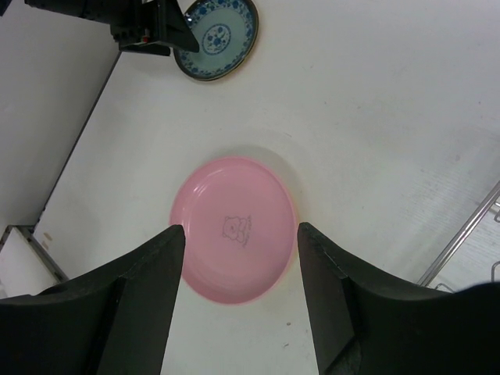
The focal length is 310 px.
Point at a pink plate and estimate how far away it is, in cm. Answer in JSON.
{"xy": [233, 207], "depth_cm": 43.7}
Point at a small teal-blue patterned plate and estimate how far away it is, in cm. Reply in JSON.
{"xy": [224, 25], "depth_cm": 49.2}
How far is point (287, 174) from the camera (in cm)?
42.4
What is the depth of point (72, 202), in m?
0.602
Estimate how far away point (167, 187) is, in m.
0.507
